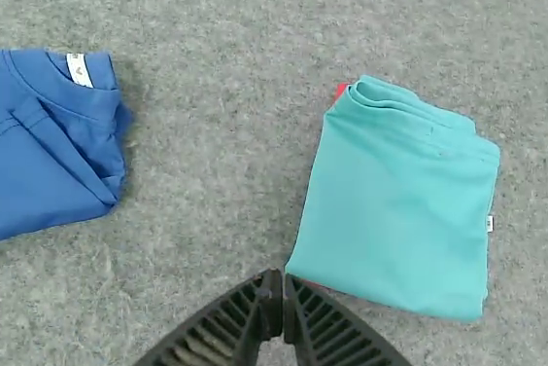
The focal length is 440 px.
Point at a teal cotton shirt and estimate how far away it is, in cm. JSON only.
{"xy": [393, 231], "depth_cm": 31.7}
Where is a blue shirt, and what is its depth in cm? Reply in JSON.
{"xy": [59, 128], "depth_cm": 28.5}
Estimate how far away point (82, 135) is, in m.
0.29
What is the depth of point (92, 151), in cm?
29.4
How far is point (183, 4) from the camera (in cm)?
35.9
